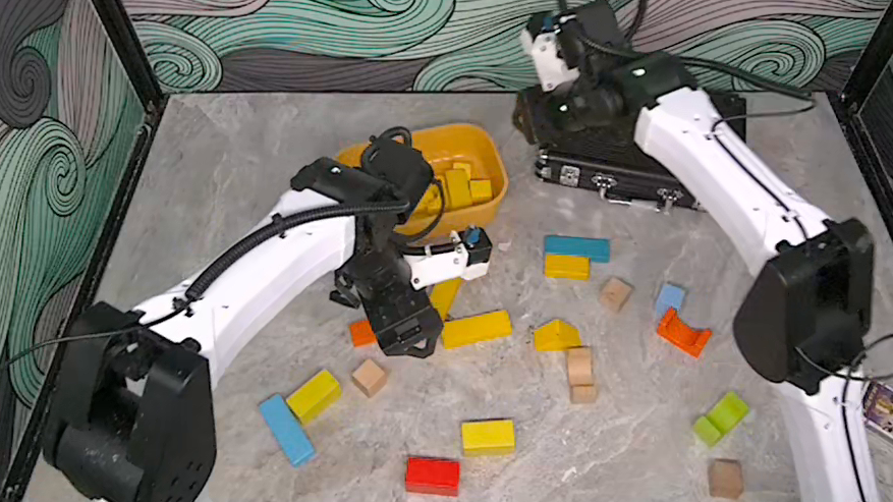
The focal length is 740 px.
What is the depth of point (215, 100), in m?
1.238
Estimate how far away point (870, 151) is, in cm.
123.0
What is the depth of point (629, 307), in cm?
97.8
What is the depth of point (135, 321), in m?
0.475
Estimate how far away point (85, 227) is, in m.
1.079
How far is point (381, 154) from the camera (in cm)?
71.9
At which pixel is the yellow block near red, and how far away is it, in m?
(484, 438), 0.855 m
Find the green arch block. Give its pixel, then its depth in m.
(730, 410), 0.869 m
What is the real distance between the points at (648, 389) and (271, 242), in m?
0.560
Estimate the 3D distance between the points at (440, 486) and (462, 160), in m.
0.475
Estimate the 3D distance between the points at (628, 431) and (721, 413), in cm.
11.1
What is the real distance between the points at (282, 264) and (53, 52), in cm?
66.1
